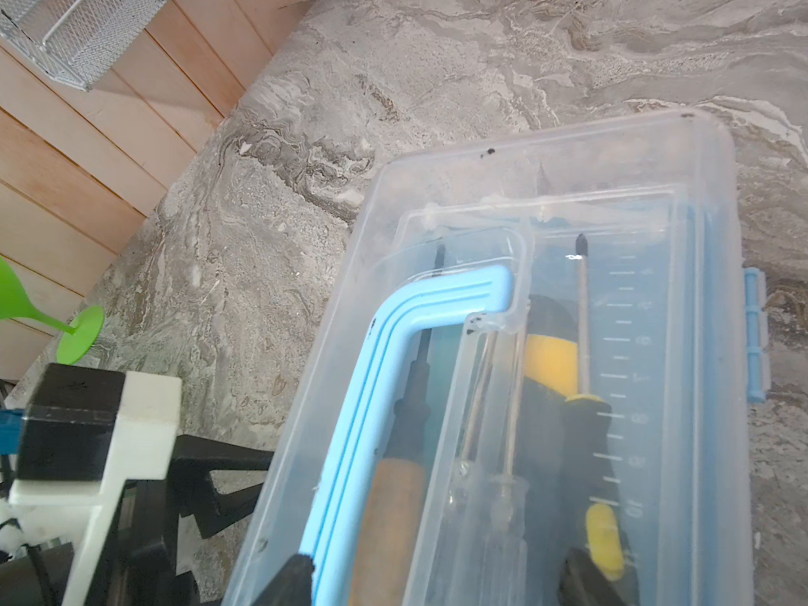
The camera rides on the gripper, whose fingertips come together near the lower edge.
how much to move the arm left or right and up or down so it lines up with the blue handle at (423, 309)
In cm, please.
Answer: Left: 0.2 centimetres and up: 3.0 centimetres
How far does the arm still need to advance before the fingertips are even with the blue handle at (423, 309)? In cm, please.
Answer: 6.7 centimetres
